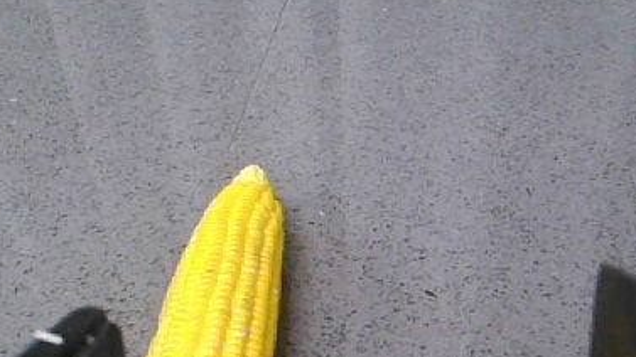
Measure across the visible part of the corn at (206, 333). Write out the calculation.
True span ≈ 4.6 cm
Edges: (159, 325), (274, 345)
Span in the image = √((274 - 159)² + (345 - 325)²) = 117 px
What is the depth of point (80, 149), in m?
0.506
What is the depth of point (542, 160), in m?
0.482
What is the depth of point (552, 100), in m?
0.538
